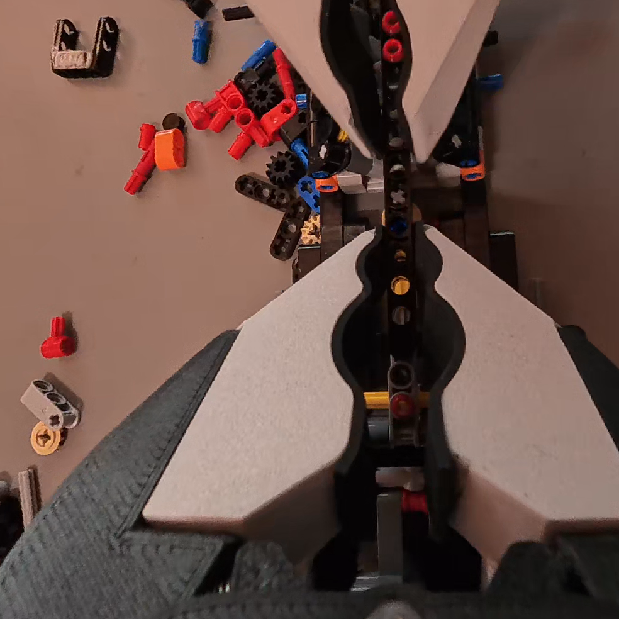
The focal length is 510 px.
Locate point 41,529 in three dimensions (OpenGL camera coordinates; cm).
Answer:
(-3.1, -2.7, -7.1)

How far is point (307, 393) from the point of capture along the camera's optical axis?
8.3cm

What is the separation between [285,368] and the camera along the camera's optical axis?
0.089 metres

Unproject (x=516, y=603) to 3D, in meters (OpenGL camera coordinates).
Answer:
(0.022, -0.030, -0.050)

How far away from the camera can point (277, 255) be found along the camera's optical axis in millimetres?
185

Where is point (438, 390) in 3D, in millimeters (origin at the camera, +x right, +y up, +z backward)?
(22, -13, -80)

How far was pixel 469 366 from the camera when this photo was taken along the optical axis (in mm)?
83

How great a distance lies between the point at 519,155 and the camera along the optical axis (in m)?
0.160

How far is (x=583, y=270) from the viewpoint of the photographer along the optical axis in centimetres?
15.0

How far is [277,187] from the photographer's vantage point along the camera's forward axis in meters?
0.189

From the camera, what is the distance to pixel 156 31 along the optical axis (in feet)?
0.717

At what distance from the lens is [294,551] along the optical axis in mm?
73
